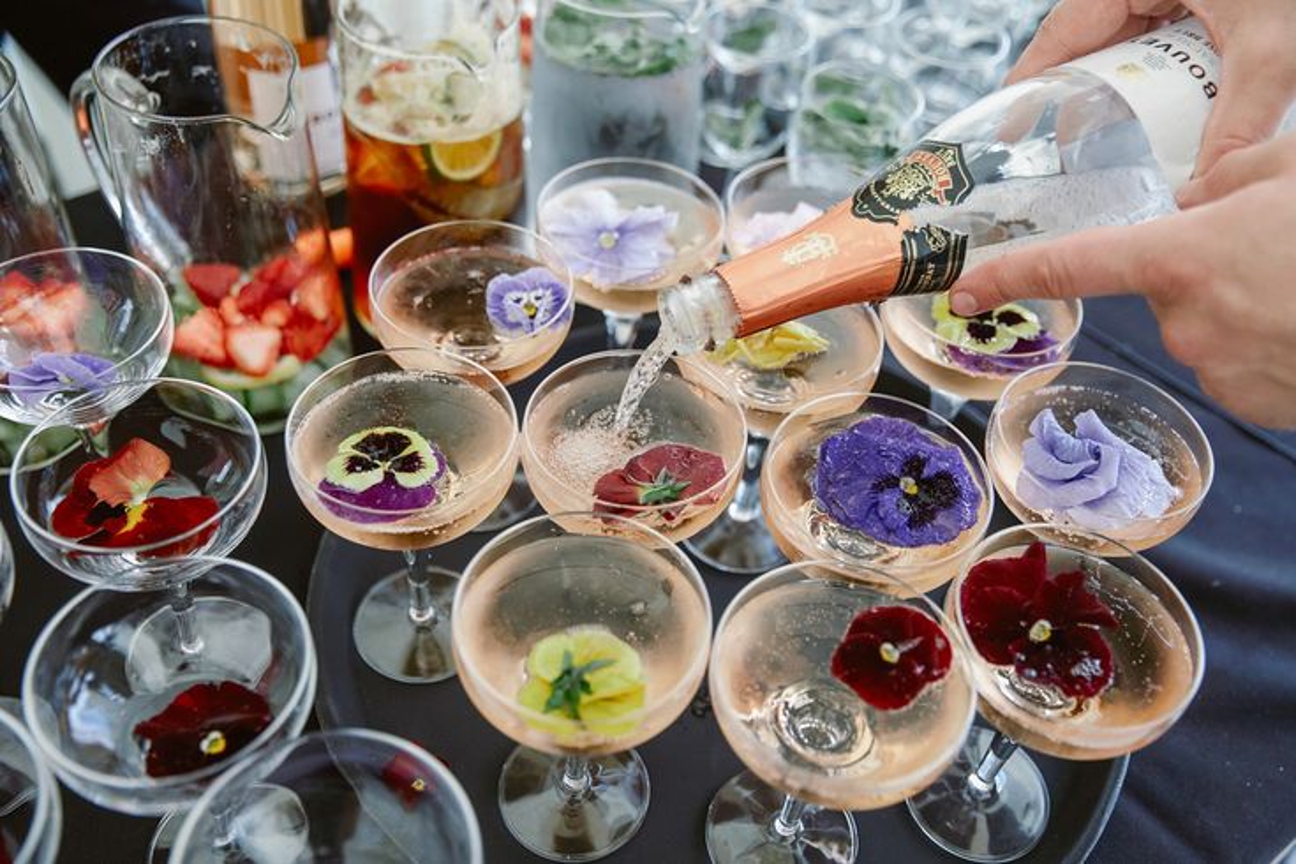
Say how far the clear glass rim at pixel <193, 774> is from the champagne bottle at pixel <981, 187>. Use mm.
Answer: I get 362 mm.
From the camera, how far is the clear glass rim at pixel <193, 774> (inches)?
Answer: Looks like 21.0 in.
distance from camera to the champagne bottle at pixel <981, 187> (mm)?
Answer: About 679 mm from the camera.
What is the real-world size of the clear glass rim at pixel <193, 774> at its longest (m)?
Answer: 0.094 m.
